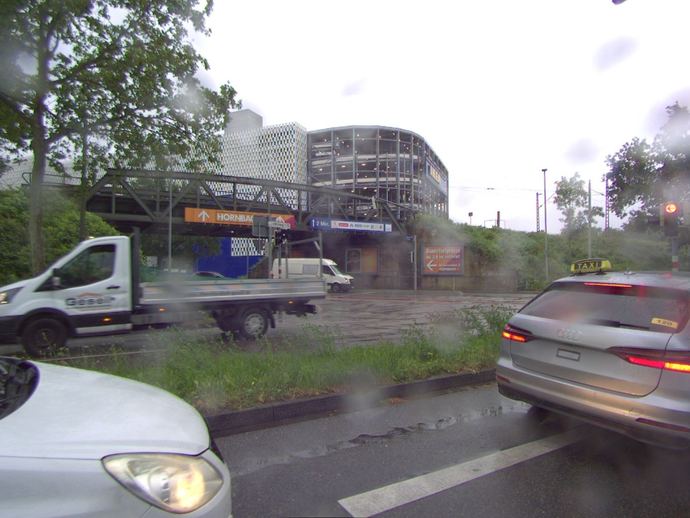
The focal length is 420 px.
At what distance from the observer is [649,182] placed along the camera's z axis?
5704cm

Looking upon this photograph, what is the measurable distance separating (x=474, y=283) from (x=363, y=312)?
26.2 metres

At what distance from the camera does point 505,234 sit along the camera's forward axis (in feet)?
143

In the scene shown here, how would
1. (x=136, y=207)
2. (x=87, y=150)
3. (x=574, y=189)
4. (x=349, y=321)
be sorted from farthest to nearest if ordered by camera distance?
(x=574, y=189)
(x=136, y=207)
(x=87, y=150)
(x=349, y=321)

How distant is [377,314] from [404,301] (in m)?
6.57

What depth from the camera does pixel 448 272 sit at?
40.5m

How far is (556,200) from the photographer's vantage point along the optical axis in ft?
162

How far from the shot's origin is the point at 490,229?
44.0m

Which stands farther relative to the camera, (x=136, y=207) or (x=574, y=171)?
(x=574, y=171)

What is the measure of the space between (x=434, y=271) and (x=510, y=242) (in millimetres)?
7852

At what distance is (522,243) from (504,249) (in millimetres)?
8031

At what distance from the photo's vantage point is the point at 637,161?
55189 millimetres

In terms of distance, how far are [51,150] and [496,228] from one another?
143 feet

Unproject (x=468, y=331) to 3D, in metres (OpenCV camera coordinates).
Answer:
(2.35, 1.32, 8.17)

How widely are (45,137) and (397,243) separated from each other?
111ft

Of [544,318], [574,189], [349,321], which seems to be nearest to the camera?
[544,318]

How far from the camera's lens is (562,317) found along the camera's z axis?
11.9 ft

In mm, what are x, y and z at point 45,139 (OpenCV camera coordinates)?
(-8182, -3132, 11321)

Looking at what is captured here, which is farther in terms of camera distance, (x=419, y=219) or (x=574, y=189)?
(x=574, y=189)

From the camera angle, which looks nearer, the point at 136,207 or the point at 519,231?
the point at 136,207

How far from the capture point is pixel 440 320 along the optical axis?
725 cm

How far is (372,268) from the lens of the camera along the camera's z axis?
43167 millimetres

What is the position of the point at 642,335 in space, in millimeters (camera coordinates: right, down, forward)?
(2169, 537, 3177)
